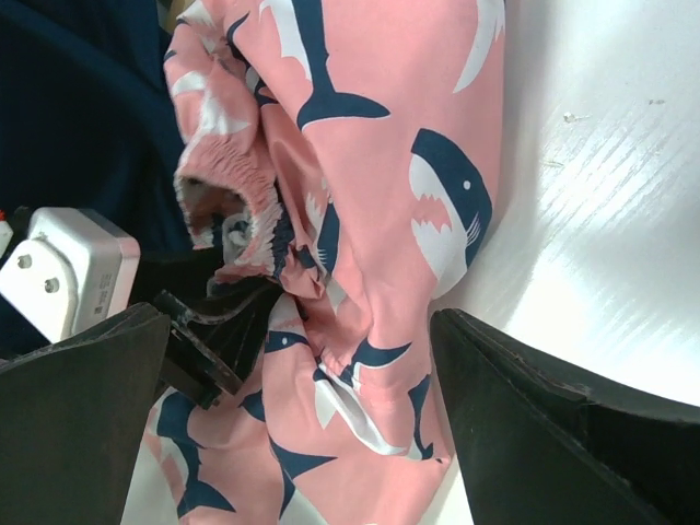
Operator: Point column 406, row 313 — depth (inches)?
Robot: 7.5in
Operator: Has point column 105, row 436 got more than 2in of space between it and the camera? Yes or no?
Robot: yes
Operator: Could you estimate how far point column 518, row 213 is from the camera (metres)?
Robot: 0.227m
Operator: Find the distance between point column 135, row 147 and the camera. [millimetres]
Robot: 374mm
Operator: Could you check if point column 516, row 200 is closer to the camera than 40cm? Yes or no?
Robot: yes
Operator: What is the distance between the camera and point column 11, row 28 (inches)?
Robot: 11.1in
